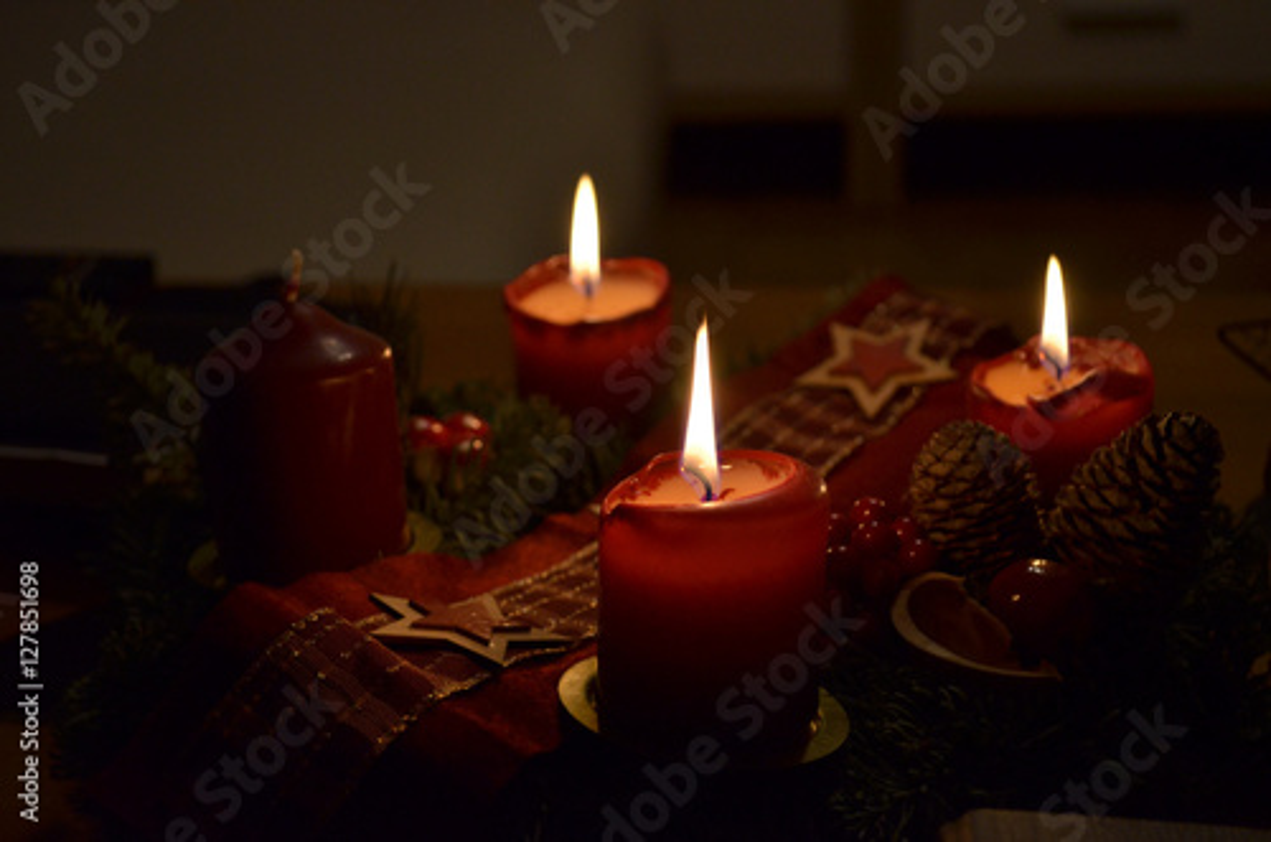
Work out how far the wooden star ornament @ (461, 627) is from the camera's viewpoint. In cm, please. ~66 centimetres.
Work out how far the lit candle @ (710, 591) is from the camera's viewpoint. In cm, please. ~60 centimetres.
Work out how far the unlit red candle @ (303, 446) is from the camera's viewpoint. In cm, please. ~69 centimetres.
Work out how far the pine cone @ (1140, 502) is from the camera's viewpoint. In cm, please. ~66 centimetres.
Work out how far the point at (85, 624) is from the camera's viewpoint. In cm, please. ~75 centimetres.
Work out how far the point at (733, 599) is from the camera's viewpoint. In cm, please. ~60 centimetres.
